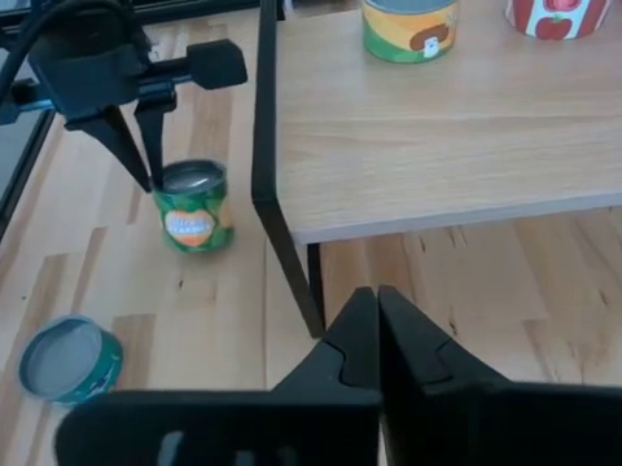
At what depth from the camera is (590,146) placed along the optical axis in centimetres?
21.9

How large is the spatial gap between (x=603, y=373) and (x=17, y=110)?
44.3 cm

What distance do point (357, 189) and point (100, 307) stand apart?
0.901ft

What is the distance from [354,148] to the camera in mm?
240

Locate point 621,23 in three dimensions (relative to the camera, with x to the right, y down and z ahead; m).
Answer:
(0.209, -0.141, 0.273)

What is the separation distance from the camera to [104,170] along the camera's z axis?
18.78 inches

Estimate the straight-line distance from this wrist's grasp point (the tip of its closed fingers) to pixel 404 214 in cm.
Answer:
11.2

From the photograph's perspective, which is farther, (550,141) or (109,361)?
(109,361)

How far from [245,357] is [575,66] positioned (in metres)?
0.306

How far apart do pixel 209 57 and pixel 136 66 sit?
0.056 meters

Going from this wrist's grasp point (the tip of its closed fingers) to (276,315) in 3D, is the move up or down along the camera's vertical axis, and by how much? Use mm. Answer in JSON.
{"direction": "down", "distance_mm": 49}

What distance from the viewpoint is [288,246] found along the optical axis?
0.708 ft

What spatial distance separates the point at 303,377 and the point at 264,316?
294 mm

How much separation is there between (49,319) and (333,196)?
302 millimetres

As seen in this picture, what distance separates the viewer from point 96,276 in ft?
1.294

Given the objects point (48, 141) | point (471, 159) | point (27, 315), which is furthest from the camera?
point (48, 141)

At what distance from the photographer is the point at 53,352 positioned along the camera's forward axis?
32.6cm

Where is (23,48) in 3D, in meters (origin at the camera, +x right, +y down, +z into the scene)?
(-0.170, -0.110, 0.253)

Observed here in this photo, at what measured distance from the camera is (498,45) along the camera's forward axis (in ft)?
0.908

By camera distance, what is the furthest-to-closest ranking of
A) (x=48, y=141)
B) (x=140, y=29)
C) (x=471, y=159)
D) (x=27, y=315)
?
(x=48, y=141), (x=27, y=315), (x=140, y=29), (x=471, y=159)

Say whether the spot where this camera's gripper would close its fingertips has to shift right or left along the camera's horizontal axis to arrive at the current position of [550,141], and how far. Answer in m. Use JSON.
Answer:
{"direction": "right", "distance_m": 0.117}

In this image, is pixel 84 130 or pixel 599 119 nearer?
pixel 599 119

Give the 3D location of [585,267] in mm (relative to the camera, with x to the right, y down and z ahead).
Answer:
(224, 28, 333)

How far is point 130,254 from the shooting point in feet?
1.325

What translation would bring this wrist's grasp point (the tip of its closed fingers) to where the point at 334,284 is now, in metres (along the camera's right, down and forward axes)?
(0.006, 0.024, 0.247)

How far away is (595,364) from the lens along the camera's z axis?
0.290m

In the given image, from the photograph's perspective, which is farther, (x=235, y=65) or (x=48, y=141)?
(x=48, y=141)
